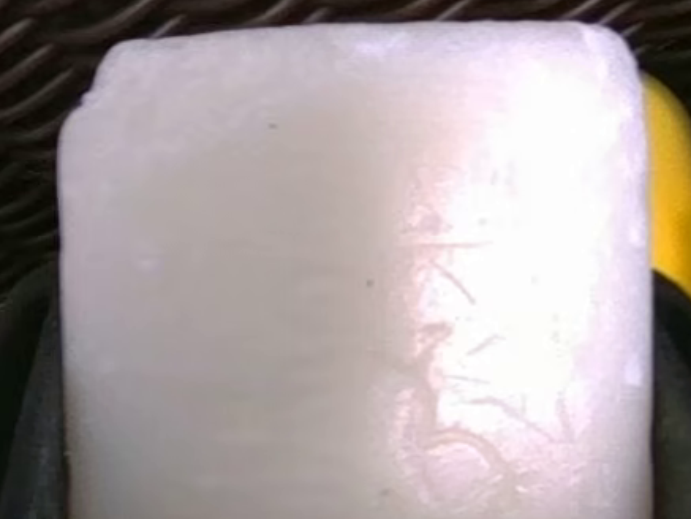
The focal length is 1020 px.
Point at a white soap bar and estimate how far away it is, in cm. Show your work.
Position in the image: (361, 279)
Edges: (68, 438), (649, 441)
Size in the image = √((649 − 68)² + (441 − 438)²) = 581 px
Physical size ≈ 5.8 cm
Depth = focal length × physical size ÷ size in the image = 1020 × 5.8 ÷ 581 = 10.2 cm
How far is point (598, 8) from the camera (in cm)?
15.6
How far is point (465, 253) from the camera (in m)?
0.097
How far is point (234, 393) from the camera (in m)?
0.100
